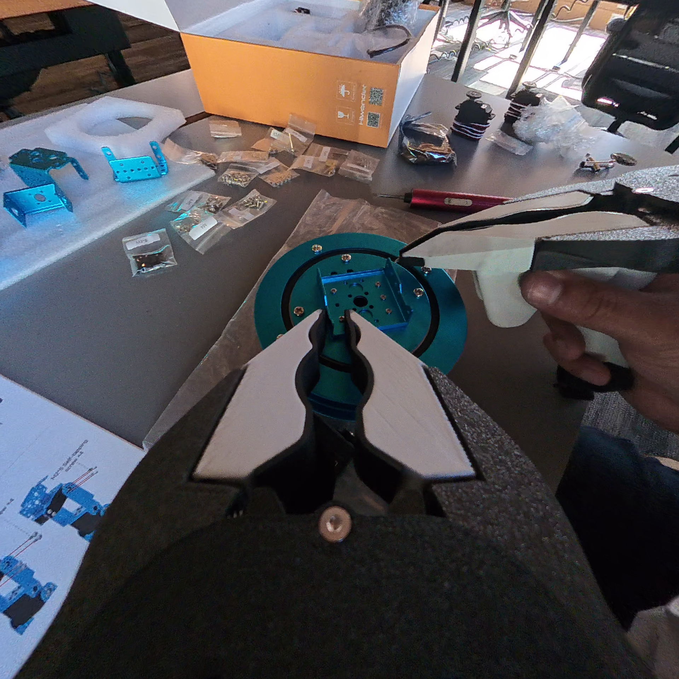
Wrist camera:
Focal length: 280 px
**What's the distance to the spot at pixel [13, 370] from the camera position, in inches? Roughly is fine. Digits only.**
8

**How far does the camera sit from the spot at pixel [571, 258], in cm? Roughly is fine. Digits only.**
12

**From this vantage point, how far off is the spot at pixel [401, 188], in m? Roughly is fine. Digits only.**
0.35

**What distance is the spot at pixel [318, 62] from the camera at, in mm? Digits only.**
342

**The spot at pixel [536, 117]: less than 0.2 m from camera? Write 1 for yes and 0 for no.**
0

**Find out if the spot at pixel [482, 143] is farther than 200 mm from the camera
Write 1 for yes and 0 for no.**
1

